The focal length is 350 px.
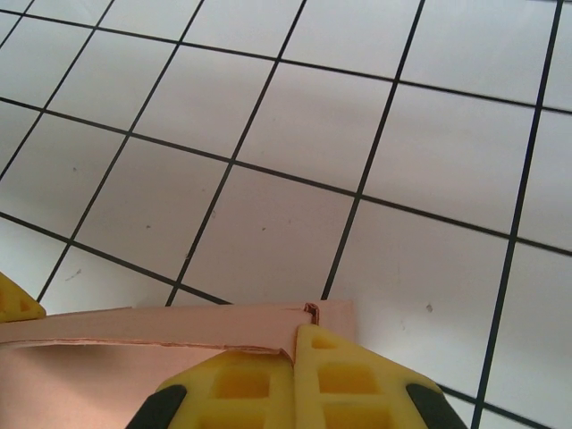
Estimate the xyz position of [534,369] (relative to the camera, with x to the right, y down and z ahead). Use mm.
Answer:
(139, 85, 195)

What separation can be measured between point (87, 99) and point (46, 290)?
17.2cm

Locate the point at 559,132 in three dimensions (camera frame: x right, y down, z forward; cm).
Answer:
(18.6, -5.8, 23.7)

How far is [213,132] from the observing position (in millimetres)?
285

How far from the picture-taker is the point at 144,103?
1.010 feet

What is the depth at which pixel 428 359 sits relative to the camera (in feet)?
0.675

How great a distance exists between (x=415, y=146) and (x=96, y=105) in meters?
0.276

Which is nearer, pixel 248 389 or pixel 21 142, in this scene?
pixel 248 389

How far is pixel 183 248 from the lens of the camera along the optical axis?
25.6cm

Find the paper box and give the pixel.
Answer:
(89, 375)

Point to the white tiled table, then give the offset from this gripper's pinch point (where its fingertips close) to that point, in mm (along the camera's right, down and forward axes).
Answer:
[295,134], offset (5, -99, 179)

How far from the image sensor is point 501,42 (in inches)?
10.53

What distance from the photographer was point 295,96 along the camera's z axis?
0.283 metres

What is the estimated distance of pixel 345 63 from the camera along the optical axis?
0.936 feet

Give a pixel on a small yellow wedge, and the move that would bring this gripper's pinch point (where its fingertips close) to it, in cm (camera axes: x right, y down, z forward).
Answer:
(13, 299), offset (-12.0, 0.1, 5.9)

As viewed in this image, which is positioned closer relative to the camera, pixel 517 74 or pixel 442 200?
pixel 442 200

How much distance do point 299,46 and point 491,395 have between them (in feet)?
0.938

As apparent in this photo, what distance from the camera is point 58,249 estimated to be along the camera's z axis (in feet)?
0.897

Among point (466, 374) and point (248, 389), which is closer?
point (248, 389)

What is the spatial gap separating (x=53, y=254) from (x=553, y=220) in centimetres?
35.5
